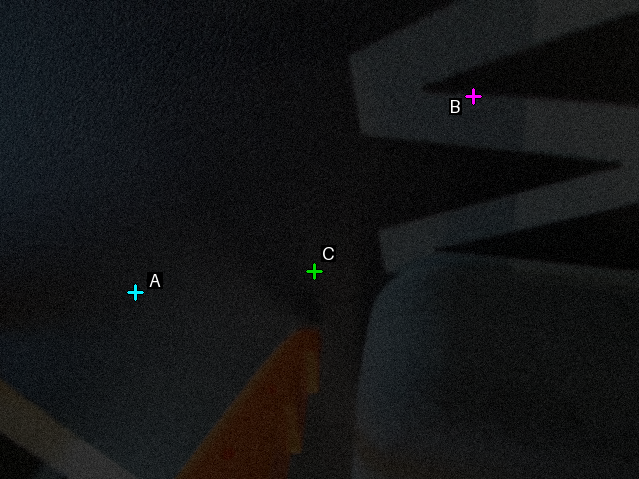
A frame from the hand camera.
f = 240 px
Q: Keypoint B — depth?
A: Close to 0.069 meters.
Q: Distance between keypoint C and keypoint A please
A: They're about 0.111 meters apart.
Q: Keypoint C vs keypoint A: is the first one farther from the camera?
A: No
